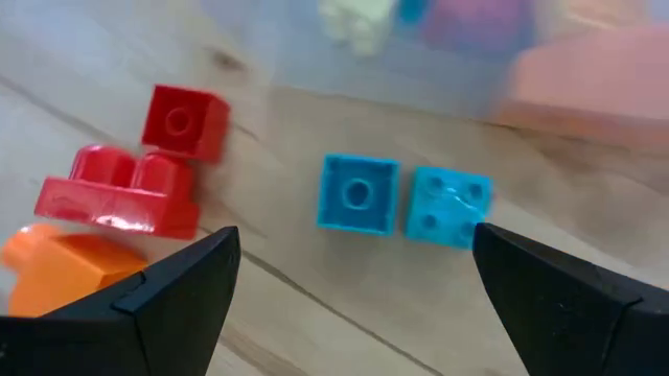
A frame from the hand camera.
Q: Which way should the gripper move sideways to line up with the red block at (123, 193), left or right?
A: Left
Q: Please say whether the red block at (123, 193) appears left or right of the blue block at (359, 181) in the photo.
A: Left
